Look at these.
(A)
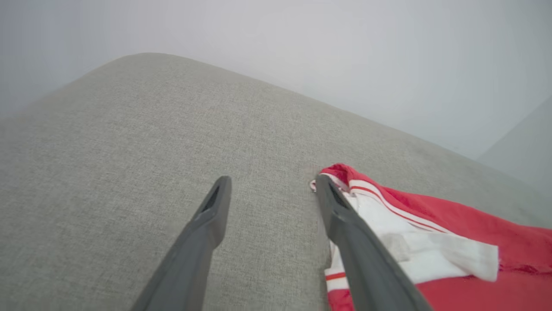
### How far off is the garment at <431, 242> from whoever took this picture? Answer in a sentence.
The estimated depth of the garment at <431, 242> from the camera is 19.1 centimeters.

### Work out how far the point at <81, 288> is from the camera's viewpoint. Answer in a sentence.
Along the camera's viewing axis, the point at <81, 288> is 12.3 centimeters out.

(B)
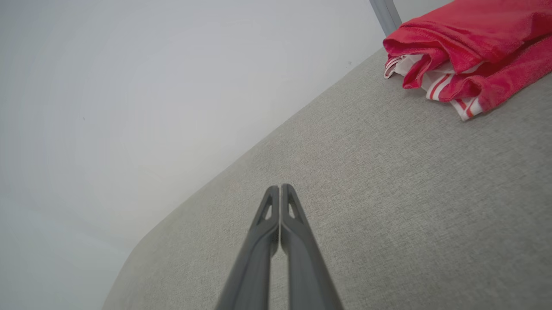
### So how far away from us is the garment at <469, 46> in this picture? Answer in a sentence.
The garment at <469, 46> has a depth from the camera of 17.0 centimeters.

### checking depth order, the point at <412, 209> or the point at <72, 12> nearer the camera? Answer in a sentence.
Comparing how far the point at <412, 209> and the point at <72, 12> are from the camera, the nearer is the point at <412, 209>.

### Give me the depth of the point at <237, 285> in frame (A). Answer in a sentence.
The distance from the camera to the point at <237, 285> in frame (A) is 15.1 centimeters.

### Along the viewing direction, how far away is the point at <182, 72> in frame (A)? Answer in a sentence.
The depth of the point at <182, 72> in frame (A) is 36.3 centimeters.

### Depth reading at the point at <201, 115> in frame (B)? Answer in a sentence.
The point at <201, 115> in frame (B) appears at a camera distance of 52.9 centimeters.

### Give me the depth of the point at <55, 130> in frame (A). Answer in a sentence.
The photo places the point at <55, 130> in frame (A) at a depth of 20.4 centimeters.

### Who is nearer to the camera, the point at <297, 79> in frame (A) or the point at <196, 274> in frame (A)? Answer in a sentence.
Looking at the point at <297, 79> in frame (A) and the point at <196, 274> in frame (A), what sits nearer the lens is the point at <196, 274> in frame (A).

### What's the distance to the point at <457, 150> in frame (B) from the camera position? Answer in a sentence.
Looking through the camera, the point at <457, 150> in frame (B) is about 16.8 centimeters away.

